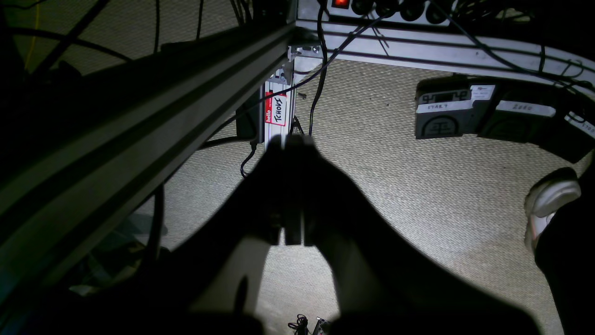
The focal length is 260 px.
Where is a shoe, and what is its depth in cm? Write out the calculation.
Pixel: (551, 196)
Edges: (525, 229), (573, 169)
Size in the image = sqrt((573 - 525)^2 + (229 - 169)^2) = 77 px
Physical size ≈ 18.0 cm
Depth = focal length * physical size / size in the image = 260 * 18.0 / 77 = 60.8 cm
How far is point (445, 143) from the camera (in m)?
0.585
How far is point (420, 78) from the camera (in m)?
0.516
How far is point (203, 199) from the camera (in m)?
0.929
